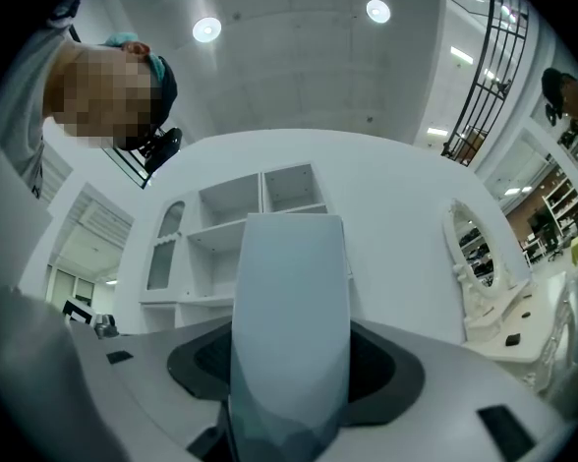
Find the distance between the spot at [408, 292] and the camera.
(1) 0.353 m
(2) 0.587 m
2
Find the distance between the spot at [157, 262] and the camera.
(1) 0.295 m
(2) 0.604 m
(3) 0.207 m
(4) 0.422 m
2
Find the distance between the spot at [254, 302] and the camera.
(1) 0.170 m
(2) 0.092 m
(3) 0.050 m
2
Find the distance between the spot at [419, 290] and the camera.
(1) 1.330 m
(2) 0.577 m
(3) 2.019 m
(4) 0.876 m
2
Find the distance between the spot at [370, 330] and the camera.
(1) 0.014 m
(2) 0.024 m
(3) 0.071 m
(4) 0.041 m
3
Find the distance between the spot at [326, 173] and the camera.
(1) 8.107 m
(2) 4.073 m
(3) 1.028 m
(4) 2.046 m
3
